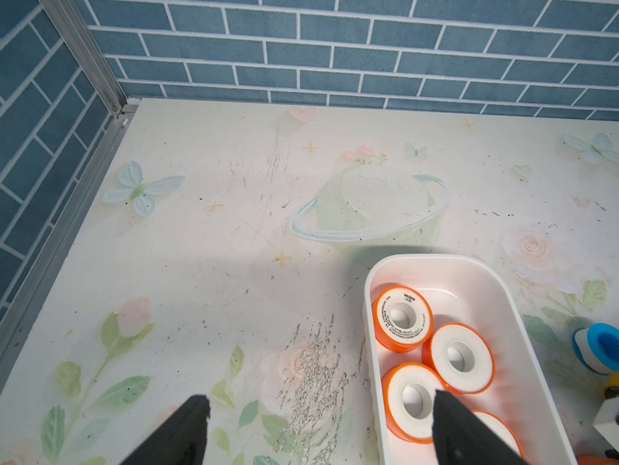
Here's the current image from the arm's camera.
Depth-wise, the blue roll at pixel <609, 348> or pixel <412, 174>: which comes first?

the blue roll at pixel <609, 348>

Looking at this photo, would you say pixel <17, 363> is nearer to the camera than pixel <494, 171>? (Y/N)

Y

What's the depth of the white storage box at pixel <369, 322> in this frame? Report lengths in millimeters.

263mm

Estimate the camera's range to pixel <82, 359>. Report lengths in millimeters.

302mm

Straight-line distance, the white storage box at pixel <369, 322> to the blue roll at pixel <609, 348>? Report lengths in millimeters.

315mm

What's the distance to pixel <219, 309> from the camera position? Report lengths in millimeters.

334mm

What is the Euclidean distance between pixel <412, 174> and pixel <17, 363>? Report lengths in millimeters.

589mm

